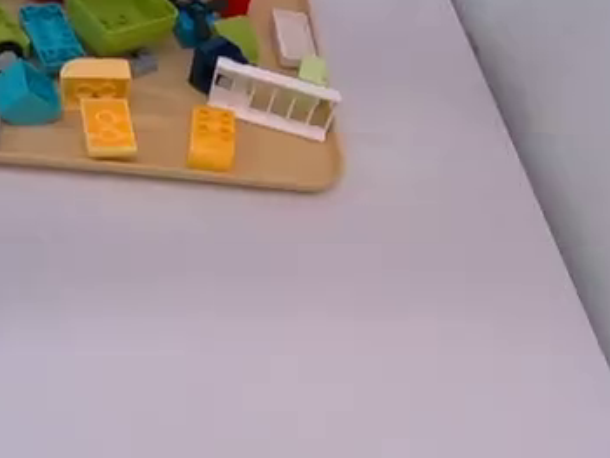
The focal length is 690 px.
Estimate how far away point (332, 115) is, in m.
0.534
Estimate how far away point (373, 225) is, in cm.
51.9
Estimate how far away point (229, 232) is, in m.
0.475
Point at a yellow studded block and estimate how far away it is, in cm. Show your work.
Location: (211, 124)
Opposite edges: (190, 136), (235, 140)
Apparent size = √((235 − 190)² + (140 − 136)²) = 45 px
Real size ≈ 3.2 cm
Distance = focal length × real size / apparent size = 690 × 3.2 / 45 = 49.1 cm
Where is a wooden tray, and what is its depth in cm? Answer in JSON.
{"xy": [281, 161], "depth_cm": 52.2}
